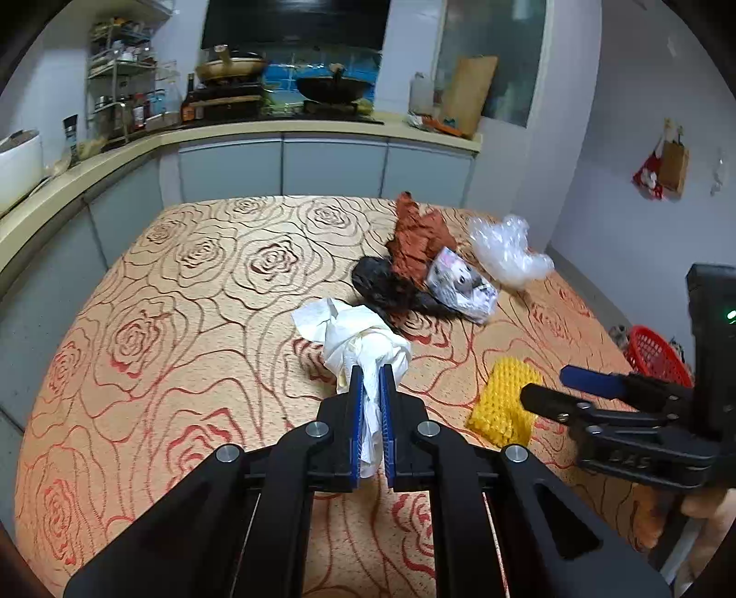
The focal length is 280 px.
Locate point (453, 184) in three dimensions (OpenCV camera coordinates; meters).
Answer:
(0.350, -0.496, 1.051)

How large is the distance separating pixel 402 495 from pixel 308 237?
0.305 meters

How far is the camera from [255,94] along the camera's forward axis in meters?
0.734

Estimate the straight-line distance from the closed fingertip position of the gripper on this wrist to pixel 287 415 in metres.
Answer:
0.075

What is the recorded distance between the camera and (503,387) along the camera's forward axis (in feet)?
0.622

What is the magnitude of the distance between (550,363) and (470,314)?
0.099 m

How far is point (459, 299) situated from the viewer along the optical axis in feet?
0.867

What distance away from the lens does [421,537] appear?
118 millimetres

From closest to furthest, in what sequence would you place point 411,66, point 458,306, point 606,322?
point 458,306 < point 411,66 < point 606,322

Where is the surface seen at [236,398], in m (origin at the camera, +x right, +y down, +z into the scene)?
(-0.090, 0.064, 0.173)

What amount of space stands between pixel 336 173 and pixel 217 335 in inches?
33.34

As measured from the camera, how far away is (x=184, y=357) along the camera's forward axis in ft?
0.619

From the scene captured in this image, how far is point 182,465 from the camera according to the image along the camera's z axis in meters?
0.127

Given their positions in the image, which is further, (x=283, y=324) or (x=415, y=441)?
(x=283, y=324)

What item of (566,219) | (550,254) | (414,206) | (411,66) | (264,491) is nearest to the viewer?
(264,491)

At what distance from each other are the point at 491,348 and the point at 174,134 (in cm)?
101.5

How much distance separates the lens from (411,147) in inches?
35.78

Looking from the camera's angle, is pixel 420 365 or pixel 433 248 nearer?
pixel 420 365

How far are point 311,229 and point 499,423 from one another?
1.044 ft

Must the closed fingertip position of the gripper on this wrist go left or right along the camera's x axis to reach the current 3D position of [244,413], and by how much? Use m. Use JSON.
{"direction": "left", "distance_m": 0.081}

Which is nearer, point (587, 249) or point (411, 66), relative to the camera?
point (411, 66)

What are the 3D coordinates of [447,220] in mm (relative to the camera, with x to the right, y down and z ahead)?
(136, -146, 459)

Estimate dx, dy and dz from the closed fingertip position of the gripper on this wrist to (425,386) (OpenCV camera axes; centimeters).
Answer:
(4.3, 2.5, 7.3)

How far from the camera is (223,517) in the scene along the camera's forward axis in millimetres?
43

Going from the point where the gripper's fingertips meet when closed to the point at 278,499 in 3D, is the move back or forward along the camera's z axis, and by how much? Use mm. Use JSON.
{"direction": "back", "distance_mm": 81}

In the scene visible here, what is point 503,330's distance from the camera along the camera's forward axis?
0.263 metres

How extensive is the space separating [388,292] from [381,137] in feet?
2.828
